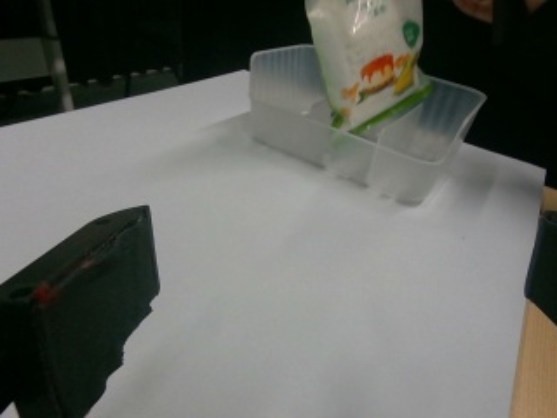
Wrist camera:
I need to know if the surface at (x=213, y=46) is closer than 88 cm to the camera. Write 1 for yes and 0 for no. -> 0
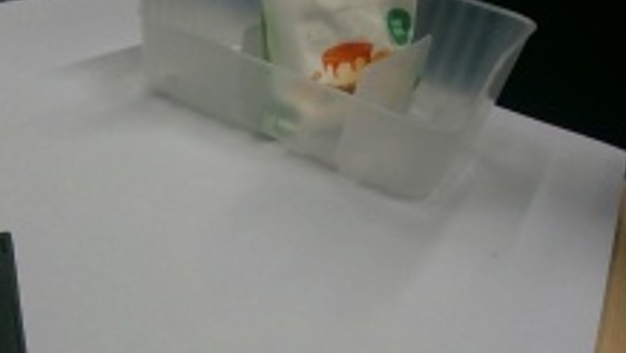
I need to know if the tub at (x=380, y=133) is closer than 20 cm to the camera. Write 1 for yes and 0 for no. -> 0
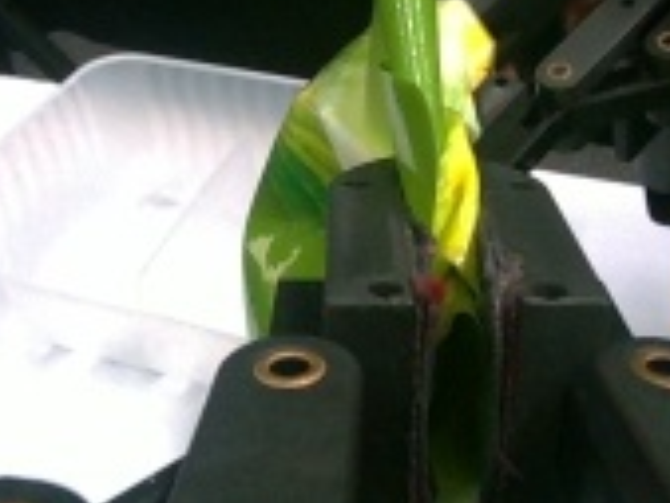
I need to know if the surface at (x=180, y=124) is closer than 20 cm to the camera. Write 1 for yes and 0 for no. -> 0
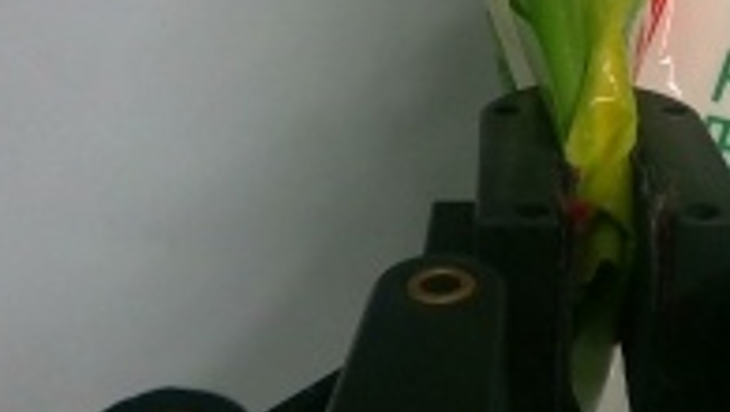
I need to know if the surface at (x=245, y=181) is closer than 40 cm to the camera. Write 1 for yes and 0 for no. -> 1
